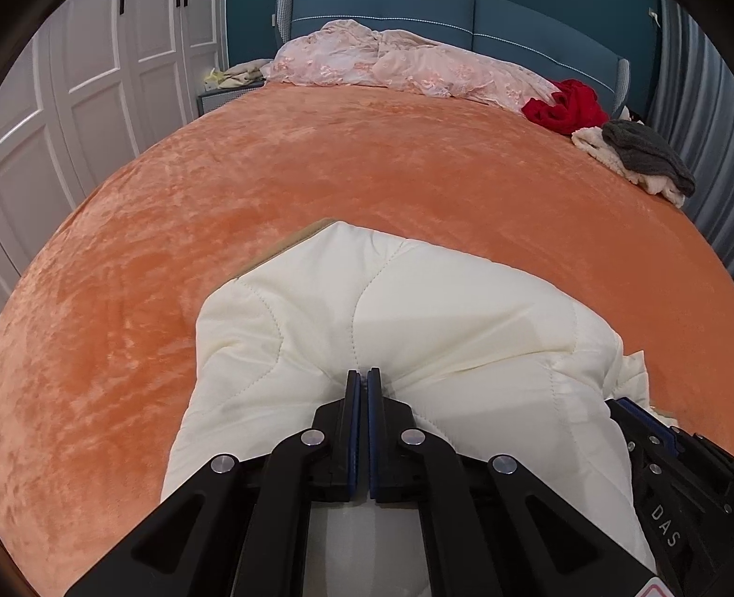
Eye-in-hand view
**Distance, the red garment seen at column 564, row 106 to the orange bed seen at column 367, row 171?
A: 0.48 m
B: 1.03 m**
B

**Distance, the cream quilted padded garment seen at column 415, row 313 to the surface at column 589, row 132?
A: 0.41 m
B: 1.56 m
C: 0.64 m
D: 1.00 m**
D

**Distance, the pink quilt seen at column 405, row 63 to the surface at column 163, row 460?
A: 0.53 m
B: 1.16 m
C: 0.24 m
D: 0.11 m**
B

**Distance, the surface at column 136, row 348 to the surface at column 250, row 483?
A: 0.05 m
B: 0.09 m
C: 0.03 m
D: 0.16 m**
D

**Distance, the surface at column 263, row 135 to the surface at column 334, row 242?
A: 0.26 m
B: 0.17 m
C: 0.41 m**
C

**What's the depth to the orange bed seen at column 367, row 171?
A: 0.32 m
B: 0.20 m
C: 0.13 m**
A

